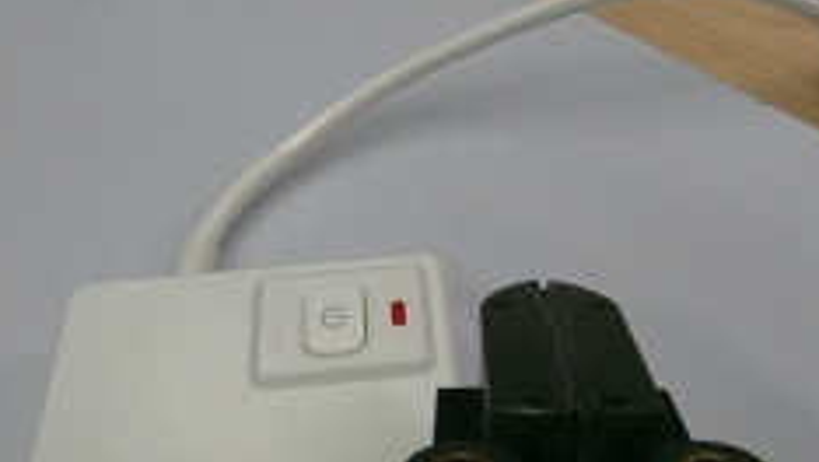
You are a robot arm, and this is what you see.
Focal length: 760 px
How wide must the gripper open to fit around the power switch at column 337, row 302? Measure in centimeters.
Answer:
1.3
